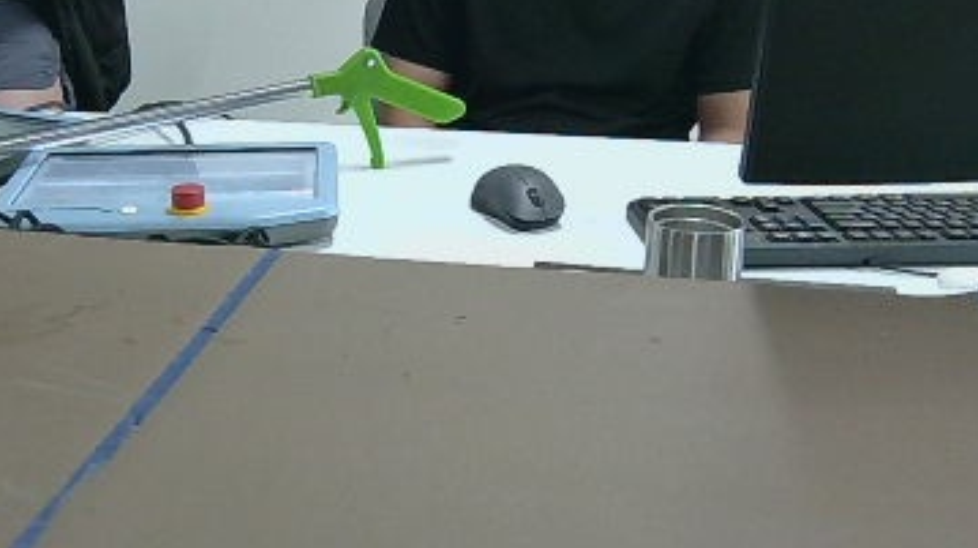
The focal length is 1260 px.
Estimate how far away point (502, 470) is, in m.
0.509
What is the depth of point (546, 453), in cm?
52.3
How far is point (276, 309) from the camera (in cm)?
67.0
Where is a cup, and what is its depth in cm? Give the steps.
Position in the image: (690, 238)
Endpoints: (643, 238), (741, 243)
Span in the image = √((741 − 643)² + (243 − 238)²) = 98 px
Actual span ≈ 5.7 cm
Depth = focal length × actual span / span in the image = 1260 × 5.7 / 98 = 73.3 cm
